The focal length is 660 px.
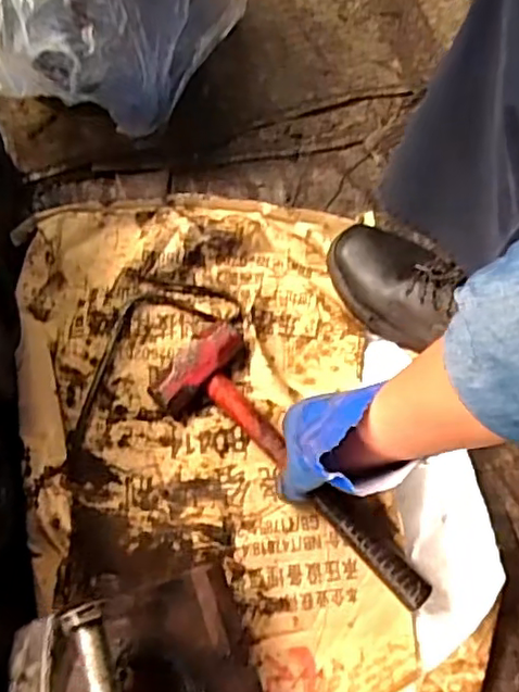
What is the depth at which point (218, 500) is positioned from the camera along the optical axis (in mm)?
655

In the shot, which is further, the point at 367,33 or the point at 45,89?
the point at 367,33

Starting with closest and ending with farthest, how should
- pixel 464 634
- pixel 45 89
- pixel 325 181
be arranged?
pixel 464 634 < pixel 45 89 < pixel 325 181

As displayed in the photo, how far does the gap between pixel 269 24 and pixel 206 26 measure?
0.16 meters

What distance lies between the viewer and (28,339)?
67.9cm

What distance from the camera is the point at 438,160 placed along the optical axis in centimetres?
51.5

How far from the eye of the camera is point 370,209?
0.77 m

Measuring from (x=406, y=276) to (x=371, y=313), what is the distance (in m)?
0.05

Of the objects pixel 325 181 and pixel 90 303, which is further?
pixel 325 181

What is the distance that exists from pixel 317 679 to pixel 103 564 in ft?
0.73

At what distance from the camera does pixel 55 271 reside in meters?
0.71

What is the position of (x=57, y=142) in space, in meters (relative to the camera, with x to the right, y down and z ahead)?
(-0.246, -0.246, 0.771)

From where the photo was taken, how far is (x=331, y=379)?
2.340ft

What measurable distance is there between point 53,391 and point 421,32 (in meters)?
0.66

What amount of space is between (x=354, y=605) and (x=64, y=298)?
17.02 inches

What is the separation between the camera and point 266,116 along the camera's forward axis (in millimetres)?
817

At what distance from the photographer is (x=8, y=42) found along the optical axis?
689mm

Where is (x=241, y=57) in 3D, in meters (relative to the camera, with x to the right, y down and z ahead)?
(-0.024, -0.385, 0.849)

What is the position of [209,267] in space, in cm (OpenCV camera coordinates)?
(-5.8, -9.0, 74.1)

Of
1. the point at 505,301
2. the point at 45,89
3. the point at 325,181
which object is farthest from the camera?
the point at 325,181

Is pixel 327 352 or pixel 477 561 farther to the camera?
pixel 327 352

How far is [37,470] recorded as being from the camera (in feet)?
2.02

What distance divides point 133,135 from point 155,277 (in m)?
0.20
